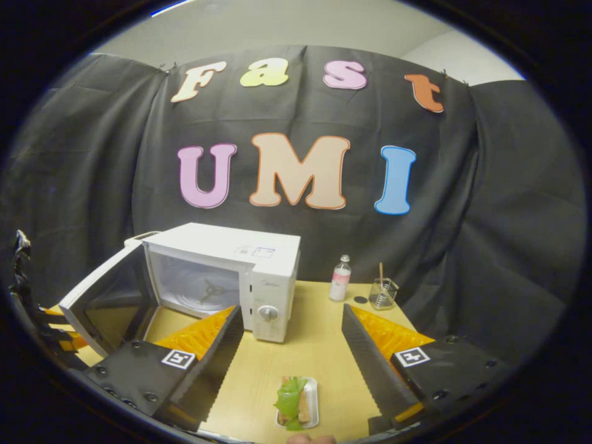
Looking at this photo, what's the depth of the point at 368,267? The depth is 0.741 metres.
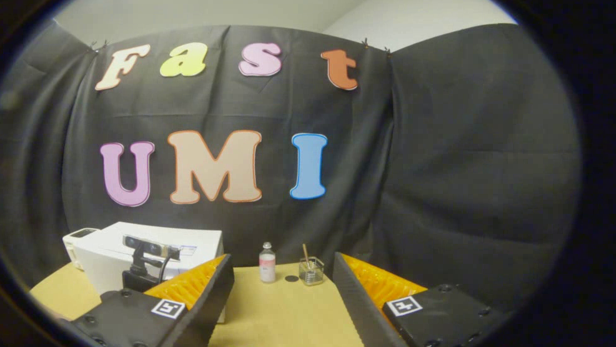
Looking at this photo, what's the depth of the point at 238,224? The depth is 0.706 metres.
